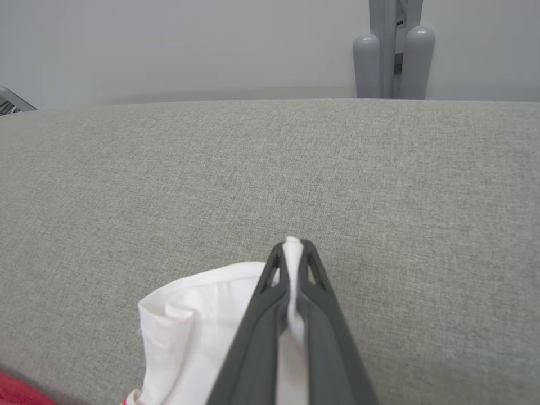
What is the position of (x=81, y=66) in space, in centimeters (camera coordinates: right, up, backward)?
(-41.1, 29.7, -62.6)

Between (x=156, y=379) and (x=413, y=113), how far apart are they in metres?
0.217

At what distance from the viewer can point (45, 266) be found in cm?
21.0

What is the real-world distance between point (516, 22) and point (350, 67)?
8.79 inches

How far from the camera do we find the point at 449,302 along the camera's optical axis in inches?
4.96

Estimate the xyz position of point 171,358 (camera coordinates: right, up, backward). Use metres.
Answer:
(-0.042, -0.066, -0.122)

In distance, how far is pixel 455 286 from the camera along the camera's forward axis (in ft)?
0.423

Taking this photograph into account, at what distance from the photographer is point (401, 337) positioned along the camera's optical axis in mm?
125

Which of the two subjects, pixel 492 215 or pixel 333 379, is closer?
pixel 333 379

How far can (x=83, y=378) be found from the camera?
0.531 feet

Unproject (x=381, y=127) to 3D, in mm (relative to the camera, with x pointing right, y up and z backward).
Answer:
(79, 53, -192)

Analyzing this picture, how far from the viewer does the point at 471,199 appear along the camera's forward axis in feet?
0.485

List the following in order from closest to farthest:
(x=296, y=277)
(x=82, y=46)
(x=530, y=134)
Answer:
1. (x=296, y=277)
2. (x=530, y=134)
3. (x=82, y=46)

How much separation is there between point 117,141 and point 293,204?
0.620ft

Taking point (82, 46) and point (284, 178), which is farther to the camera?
point (82, 46)

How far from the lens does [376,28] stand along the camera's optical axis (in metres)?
0.387

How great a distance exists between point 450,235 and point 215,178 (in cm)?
15.3

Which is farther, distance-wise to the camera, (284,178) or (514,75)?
(514,75)

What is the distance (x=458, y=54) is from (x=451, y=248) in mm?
396

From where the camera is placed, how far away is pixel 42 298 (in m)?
0.197

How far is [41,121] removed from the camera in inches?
13.39

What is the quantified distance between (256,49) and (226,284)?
1.471ft

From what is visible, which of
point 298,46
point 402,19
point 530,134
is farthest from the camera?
point 298,46
